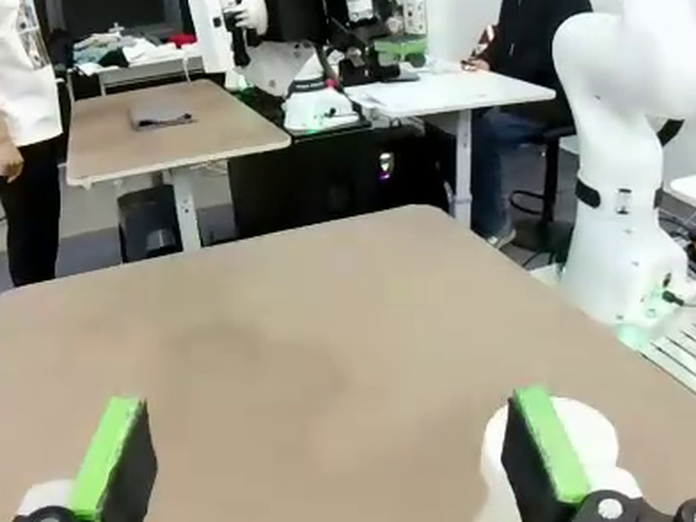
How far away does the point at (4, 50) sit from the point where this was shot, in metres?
Approx. 1.588 m
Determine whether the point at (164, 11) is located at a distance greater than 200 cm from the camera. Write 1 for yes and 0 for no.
1
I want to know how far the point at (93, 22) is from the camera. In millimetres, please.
Approx. 4311 mm
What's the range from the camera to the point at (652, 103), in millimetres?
Approx. 661 mm
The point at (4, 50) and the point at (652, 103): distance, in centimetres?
Approx. 167.4 cm
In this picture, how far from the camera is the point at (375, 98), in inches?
Approx. 77.2 in
